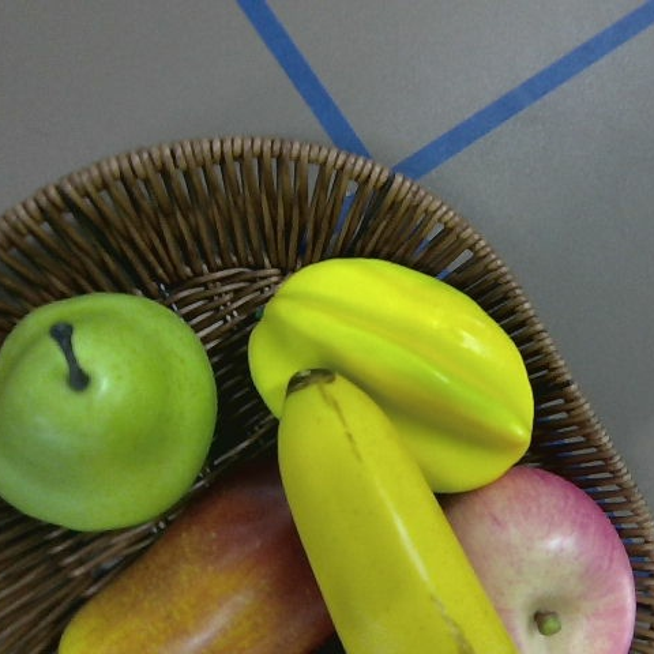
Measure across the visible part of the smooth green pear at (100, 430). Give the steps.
Real size ≈ 6.9 cm
Edges: (100, 293), (100, 529)
Size in pixels = 529 - 293 = 236 px
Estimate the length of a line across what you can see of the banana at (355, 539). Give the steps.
Real size ≈ 3.5 cm
Edges: (311, 564), (434, 498)
Size in pixels = sqrt((434 - 311)^2 + (564 - 498)^2) = 140 px
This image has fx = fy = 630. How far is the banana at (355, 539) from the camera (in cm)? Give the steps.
Depth = focal length * real size / size in pixels = 630 * 3.5 / 140 = 15.8 cm
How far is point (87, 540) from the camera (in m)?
0.223
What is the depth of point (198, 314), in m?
0.234
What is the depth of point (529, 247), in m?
0.273
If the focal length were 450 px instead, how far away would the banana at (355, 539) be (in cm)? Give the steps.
Depth = focal length * real size / size in pixels = 450 * 3.5 / 140 = 11.2 cm
